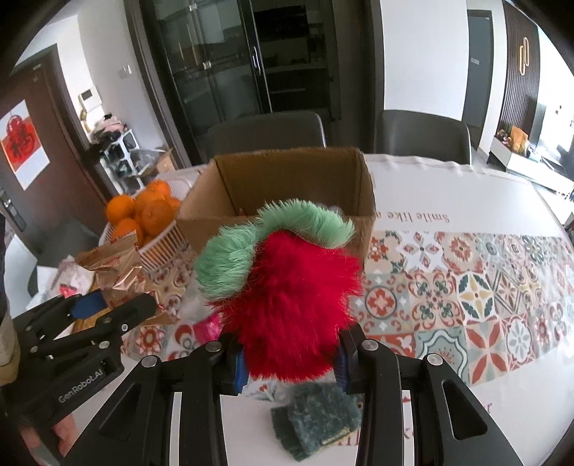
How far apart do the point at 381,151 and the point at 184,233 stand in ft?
1.962

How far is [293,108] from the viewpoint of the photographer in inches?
105.58

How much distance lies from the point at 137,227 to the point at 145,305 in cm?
28.0

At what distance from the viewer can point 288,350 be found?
76 millimetres

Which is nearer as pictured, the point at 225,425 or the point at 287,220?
the point at 287,220

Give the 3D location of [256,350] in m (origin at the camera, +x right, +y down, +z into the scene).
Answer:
(-0.013, 0.040, 0.079)

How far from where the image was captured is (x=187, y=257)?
405 millimetres

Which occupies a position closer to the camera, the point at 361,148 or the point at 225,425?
the point at 225,425

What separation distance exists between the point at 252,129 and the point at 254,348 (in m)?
0.641

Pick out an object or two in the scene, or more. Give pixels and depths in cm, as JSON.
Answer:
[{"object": "patterned tablecloth", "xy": [466, 294], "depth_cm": 27.4}, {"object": "packet", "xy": [115, 272], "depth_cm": 12.1}, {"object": "green scouring sponge", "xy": [316, 416], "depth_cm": 19.3}, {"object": "box", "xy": [201, 218], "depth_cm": 23.4}]

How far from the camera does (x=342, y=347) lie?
7.8 cm

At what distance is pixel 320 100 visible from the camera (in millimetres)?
2546

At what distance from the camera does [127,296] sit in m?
0.126

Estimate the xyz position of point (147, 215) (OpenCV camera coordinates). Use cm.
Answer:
(-25.2, -5.5, 33.2)

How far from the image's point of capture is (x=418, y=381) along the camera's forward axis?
0.061m

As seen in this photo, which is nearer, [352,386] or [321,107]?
[352,386]

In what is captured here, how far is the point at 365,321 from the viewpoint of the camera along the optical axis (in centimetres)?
28.5

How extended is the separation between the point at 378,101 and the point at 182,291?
138.6 centimetres
